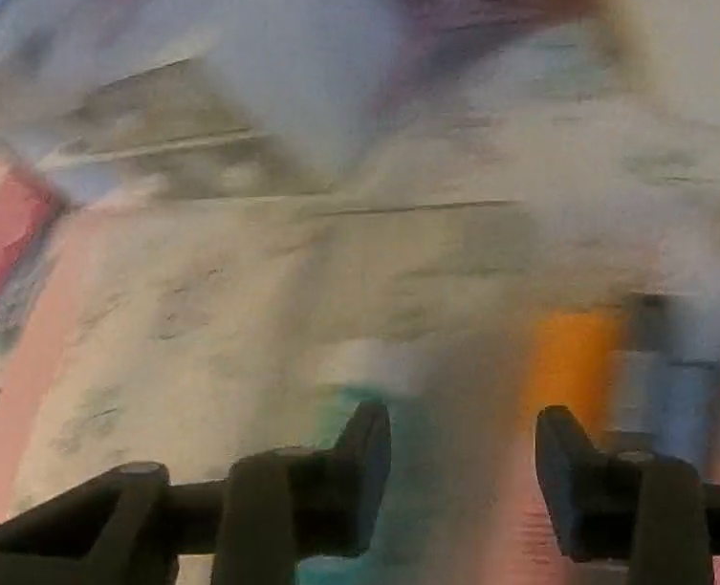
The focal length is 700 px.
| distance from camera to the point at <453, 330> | 24.1 centimetres |
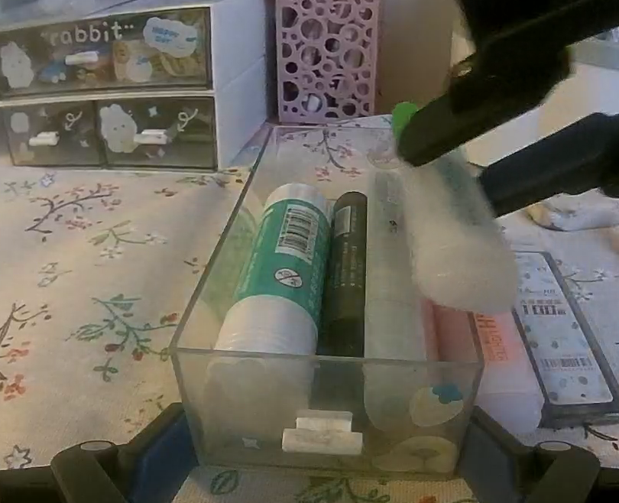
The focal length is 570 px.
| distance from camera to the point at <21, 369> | 17.7 centimetres |
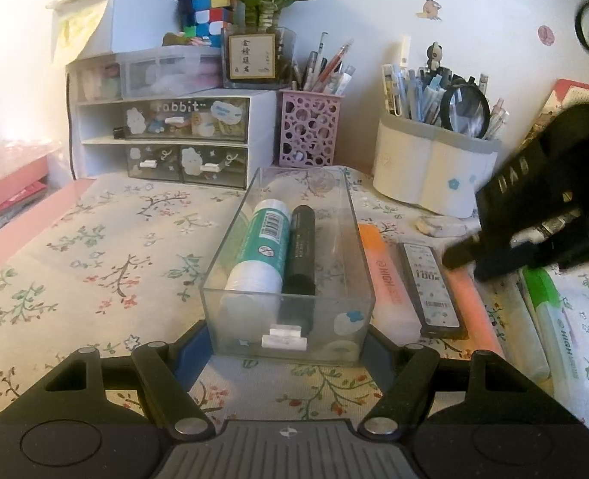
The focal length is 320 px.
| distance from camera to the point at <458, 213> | 30.0 centimetres |
